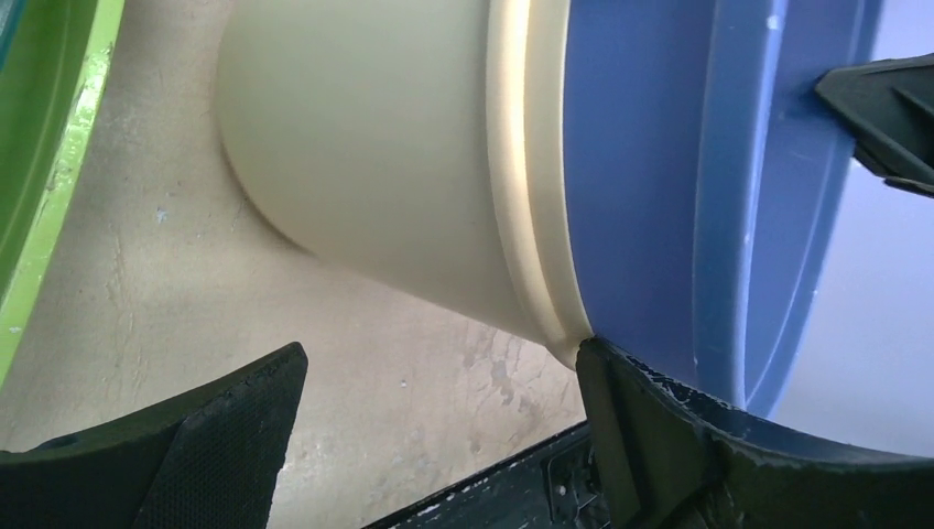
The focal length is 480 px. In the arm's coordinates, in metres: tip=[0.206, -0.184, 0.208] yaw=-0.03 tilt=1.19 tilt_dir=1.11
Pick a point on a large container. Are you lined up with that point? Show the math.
Large container: at (558, 160)
Going straight down, the gripper lands at: (215, 349)
Gap right in the picture ~ -0.013 m, after correcting for the viewing angle (in raw pixels, the point is right of the landing spot)
Gap up in the picture ~ 0.044 m
Picture right, in the arm's axes = (cos(yaw), sin(yaw)) = (cos(-0.03), sin(-0.03)) = (1.000, -0.030)
Picture up, in the arm's axes = (-sin(yaw), cos(yaw)) = (0.030, 1.000)
Move = gap right * picture right + gap up * picture up = -0.013 * (1.000, -0.030) + 0.044 * (0.030, 1.000) = (-0.012, 0.044) m
Target = tip + move = (0.206, -0.184) + (-0.012, 0.044) = (0.194, -0.140) m
Distance to move = sqrt((-0.012)**2 + 0.044**2) = 0.046 m
Lined up (within 0.02 m)? 0.046 >= 0.02, so no
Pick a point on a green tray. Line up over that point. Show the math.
Green tray: at (53, 76)
Going straight down, the gripper lands at: (215, 349)
Gap right in the picture ~ -0.094 m
Gap up in the picture ~ 0.109 m
Picture right, in the arm's axes = (cos(yaw), sin(yaw)) = (cos(-0.03), sin(-0.03)) = (1.000, -0.030)
Picture up, in the arm's axes = (-sin(yaw), cos(yaw)) = (0.030, 1.000)
Move = gap right * picture right + gap up * picture up = -0.094 * (1.000, -0.030) + 0.109 * (0.030, 1.000) = (-0.091, 0.112) m
Target = tip + move = (0.206, -0.184) + (-0.091, 0.112) = (0.115, -0.072) m
Distance to move = sqrt((-0.091)**2 + 0.112**2) = 0.144 m
Lined up already (within 0.02 m)? 0.144 >= 0.02, so no
